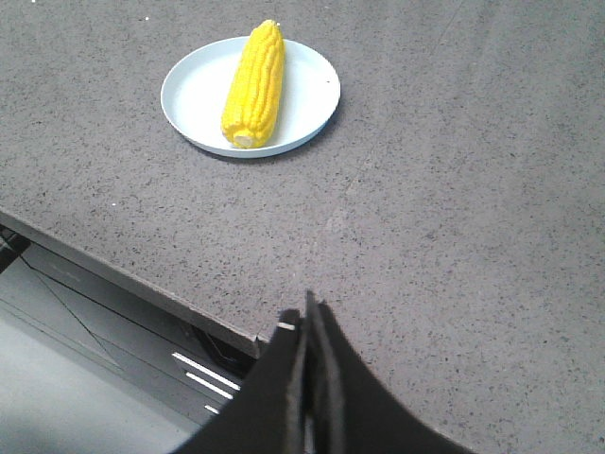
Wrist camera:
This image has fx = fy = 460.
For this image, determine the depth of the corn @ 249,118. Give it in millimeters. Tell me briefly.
From where the picture was taken, the corn @ 249,118 is about 424 millimeters away.

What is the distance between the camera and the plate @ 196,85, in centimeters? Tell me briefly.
From the lens, the plate @ 196,85 is about 51.3 centimeters away.

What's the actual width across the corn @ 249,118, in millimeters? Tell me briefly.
Width-wise, the corn @ 249,118 comes in at 48 millimeters.

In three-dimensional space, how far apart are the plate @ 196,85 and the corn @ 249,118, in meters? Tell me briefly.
Measured point to point, the plate @ 196,85 and the corn @ 249,118 are 0.124 meters apart.

